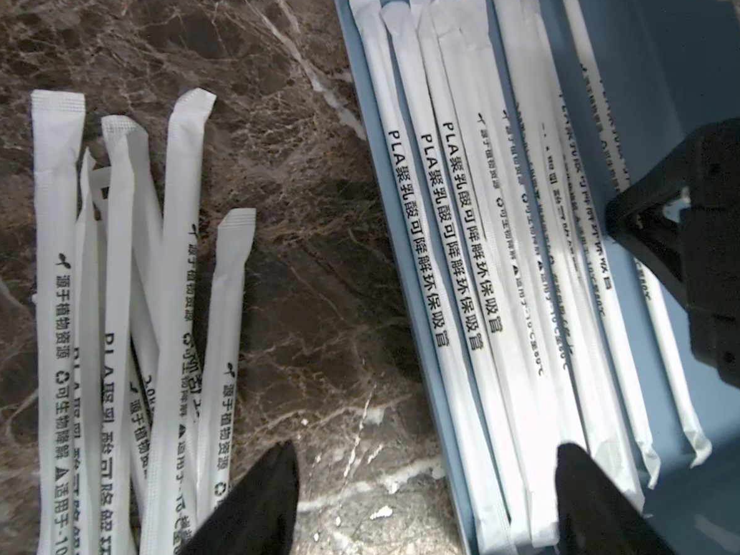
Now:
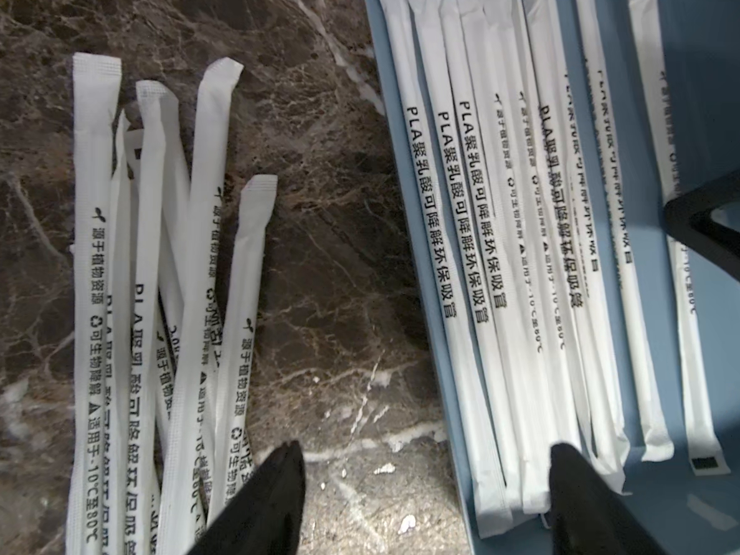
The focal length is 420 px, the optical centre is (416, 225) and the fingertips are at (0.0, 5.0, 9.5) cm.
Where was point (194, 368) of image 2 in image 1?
[172, 420]
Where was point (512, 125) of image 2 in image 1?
[498, 144]
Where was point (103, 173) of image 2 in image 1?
[67, 215]
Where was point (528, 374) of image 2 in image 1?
[529, 399]
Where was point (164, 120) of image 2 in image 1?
[133, 156]
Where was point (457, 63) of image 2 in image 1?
[438, 84]
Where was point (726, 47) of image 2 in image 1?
[705, 57]
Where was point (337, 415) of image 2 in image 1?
[329, 459]
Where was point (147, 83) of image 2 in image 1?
[114, 118]
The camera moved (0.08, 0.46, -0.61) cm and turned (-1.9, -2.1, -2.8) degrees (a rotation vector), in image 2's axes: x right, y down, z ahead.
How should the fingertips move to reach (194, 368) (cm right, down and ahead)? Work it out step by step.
Same point in image 1: (172, 420)
Lens distortion: small, but non-square pixels can throw off triangulation
Depth by eye ≈ 15.5 cm
Right of the camera ≈ -8.2 cm
Down from the camera ≈ 5.0 cm
From the fingertips = (right, down, depth) - fingertips = (-8.2, 5.0, 15.5) - (0.0, 5.0, 9.5) = (-8.2, 0.0, 6.0) cm
Would closing now pinch that exact spot? no
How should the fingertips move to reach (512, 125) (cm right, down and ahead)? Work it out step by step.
Same point in image 1: (498, 144)
Lens distortion: small
With the camera's turn undone = (498, 144) rotated by (1.9, 2.1, 2.8) degrees = (519, 133)
Shift in y = 133 - 125 = 8 px, too small to triangulate
Depth by eye ≈ 19.8 cm
Right of the camera ≈ 4.6 cm
Down from the camera ≈ -4.4 cm
From the fingertips = (right, down, depth) - fingertips = (4.6, -4.4, 19.8) - (0.0, 5.0, 9.5) = (4.6, -9.4, 10.3) cm
Would closing now pinch that exact spot? no
